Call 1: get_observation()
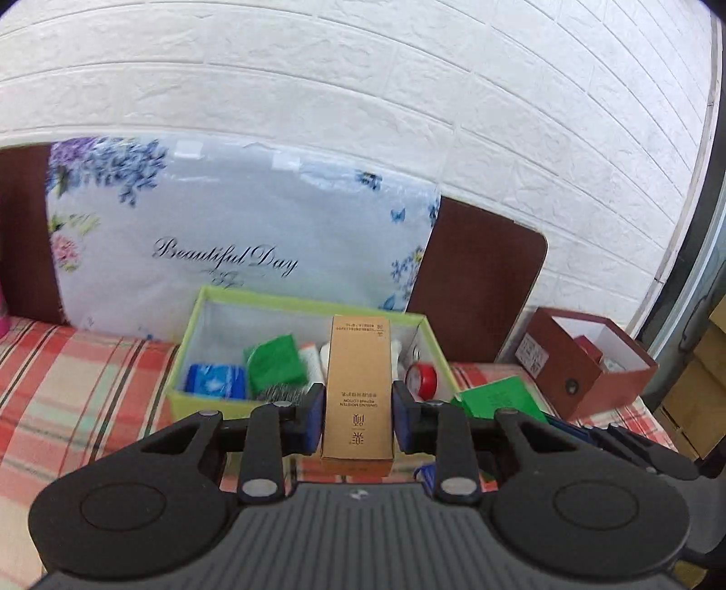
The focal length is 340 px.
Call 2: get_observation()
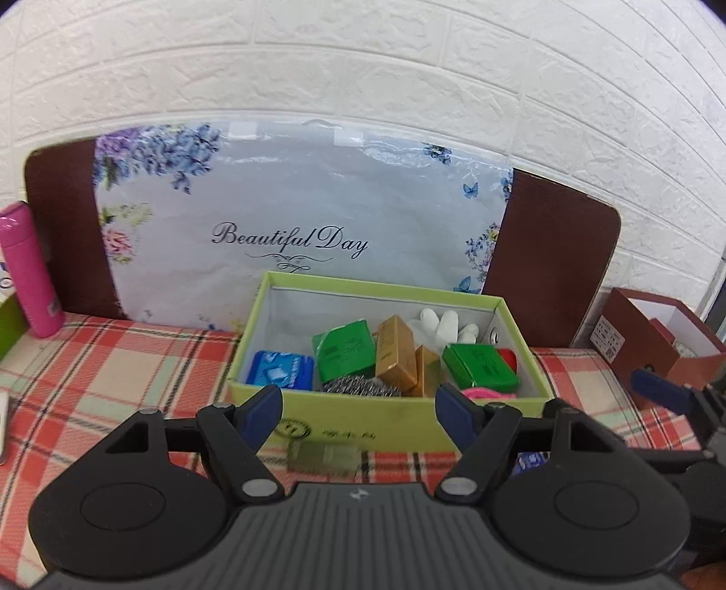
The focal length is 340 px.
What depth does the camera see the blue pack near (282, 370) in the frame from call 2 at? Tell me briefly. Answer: Estimated at 0.293 m.
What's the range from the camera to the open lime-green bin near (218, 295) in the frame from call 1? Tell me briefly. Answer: 0.364 m or so.
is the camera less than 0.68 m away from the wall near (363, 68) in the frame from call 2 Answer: yes
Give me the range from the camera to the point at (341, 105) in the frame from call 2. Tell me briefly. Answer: About 0.300 m.
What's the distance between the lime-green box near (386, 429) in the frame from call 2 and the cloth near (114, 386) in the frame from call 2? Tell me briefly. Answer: Somewhere around 0.297 m.
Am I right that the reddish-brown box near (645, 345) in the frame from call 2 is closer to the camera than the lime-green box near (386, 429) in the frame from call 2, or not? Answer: no
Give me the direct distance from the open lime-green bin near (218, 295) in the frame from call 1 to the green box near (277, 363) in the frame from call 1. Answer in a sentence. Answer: I'd say 0.108 m.
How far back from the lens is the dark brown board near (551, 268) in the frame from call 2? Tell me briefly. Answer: 0.395 m from the camera.
